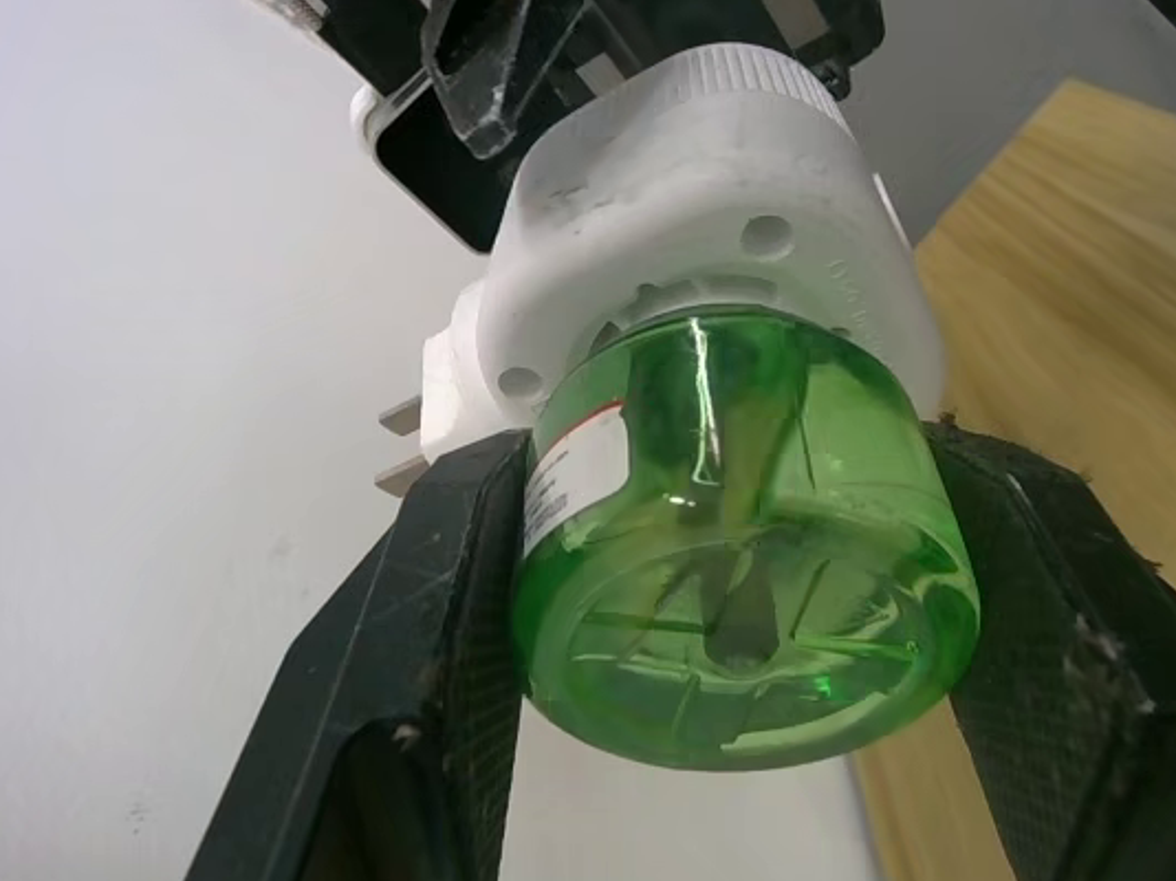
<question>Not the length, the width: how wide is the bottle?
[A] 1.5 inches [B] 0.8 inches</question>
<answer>A</answer>
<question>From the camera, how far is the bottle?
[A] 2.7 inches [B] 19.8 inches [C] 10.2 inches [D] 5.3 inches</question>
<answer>A</answer>
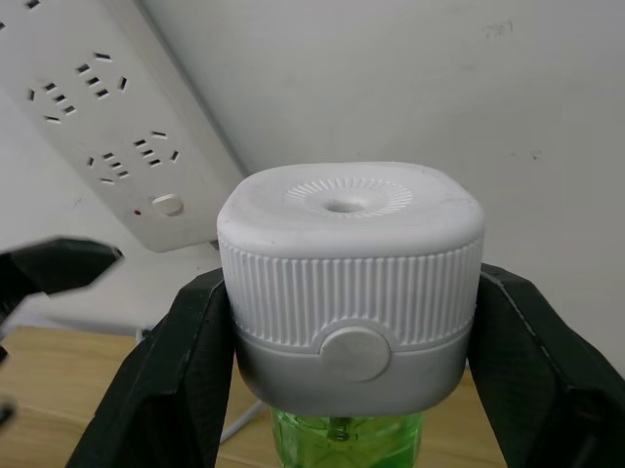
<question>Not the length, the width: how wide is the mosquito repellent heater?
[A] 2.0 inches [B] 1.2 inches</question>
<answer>A</answer>
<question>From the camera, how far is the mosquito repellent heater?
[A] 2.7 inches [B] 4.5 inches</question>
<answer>A</answer>
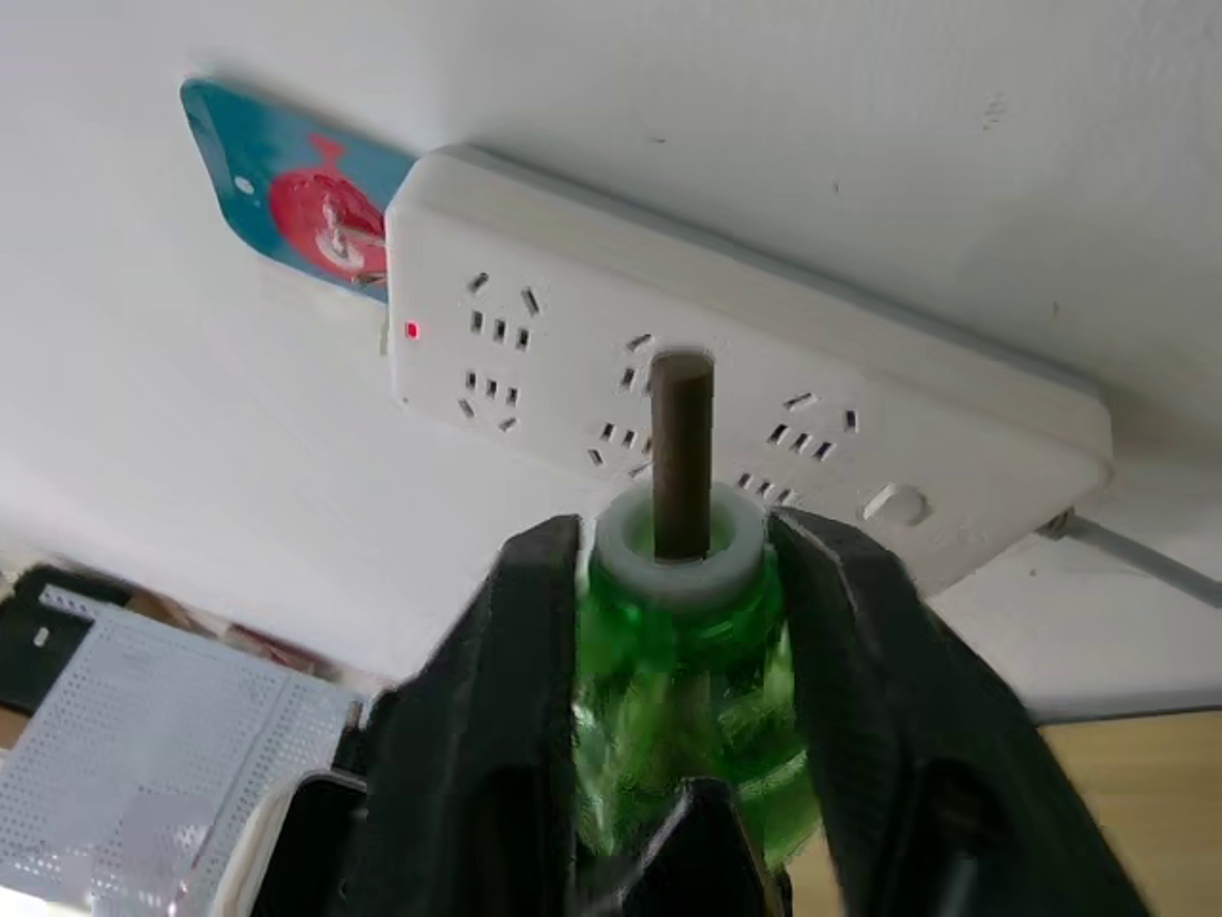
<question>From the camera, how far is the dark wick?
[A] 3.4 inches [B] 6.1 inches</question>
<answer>A</answer>
